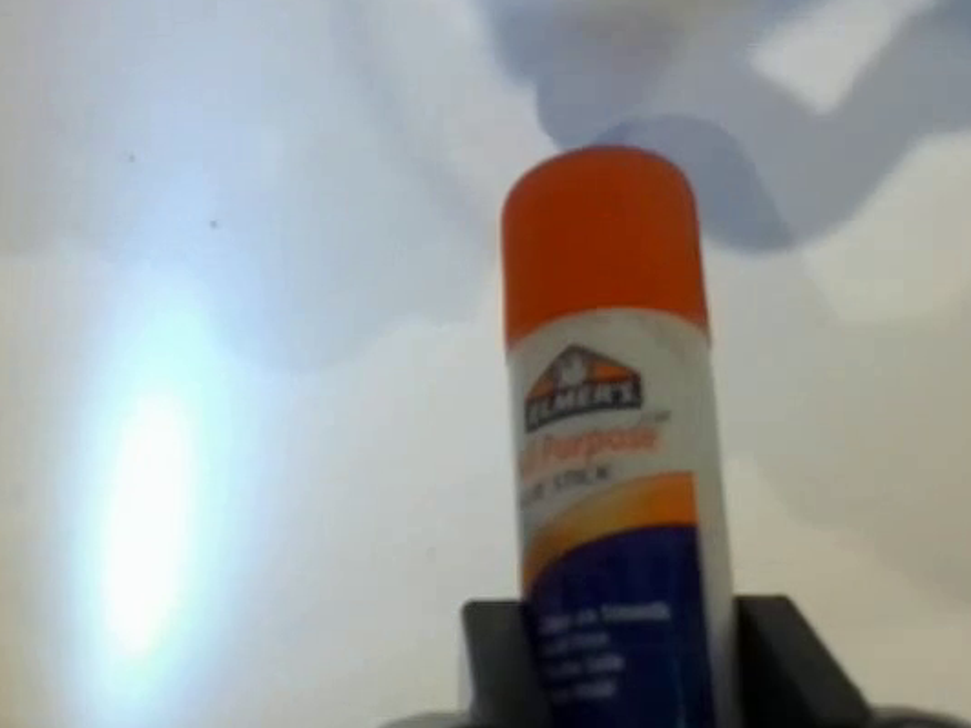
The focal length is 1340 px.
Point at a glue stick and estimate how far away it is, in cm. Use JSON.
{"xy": [612, 555], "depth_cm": 15.5}
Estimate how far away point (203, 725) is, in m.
0.380
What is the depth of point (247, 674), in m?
0.355
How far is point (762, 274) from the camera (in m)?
0.229
